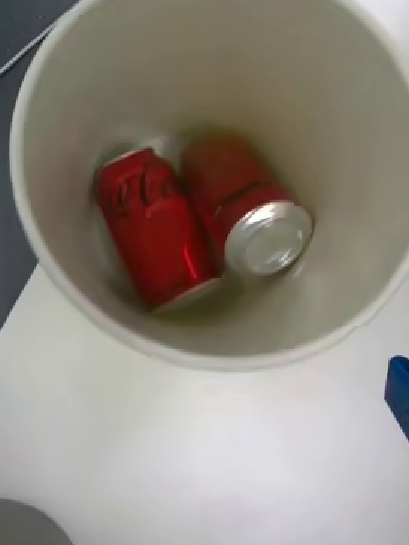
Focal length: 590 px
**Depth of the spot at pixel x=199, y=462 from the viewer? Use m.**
0.498 m

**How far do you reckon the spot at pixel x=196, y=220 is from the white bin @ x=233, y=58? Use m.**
0.114 m

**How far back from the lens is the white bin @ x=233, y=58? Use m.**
0.356 m

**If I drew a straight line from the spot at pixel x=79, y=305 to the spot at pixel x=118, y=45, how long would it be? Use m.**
0.151 m

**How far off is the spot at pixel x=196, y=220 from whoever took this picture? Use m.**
0.412 m

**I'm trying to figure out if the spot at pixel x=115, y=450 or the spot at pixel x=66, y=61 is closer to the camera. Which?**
the spot at pixel x=66, y=61

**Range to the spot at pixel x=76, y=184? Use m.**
0.391 m

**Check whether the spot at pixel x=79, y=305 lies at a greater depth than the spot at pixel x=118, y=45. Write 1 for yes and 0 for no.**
0

